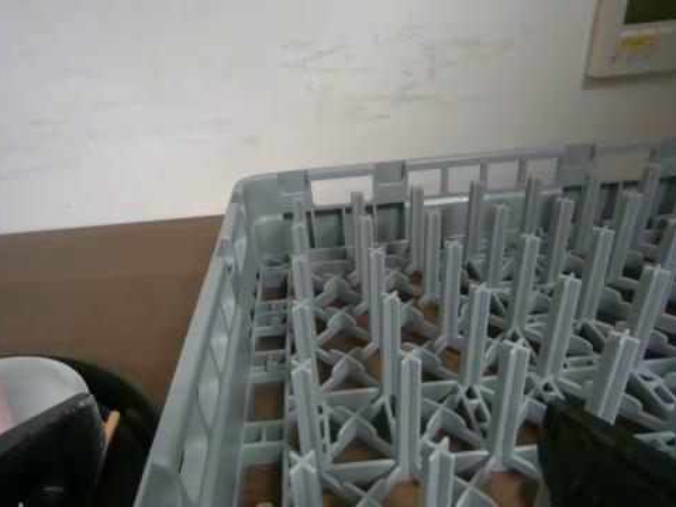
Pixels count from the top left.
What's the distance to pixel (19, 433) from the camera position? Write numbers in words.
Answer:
Seventy-one millimetres
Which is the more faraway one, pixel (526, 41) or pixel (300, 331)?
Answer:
Pixel (526, 41)
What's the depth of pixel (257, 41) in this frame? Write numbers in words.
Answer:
Five hundred thirty millimetres
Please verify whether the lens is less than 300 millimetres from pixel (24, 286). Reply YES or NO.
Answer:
NO
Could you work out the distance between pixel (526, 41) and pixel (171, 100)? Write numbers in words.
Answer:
Four hundred thirty-five millimetres
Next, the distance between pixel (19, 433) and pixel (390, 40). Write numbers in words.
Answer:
Five hundred fifty-eight millimetres
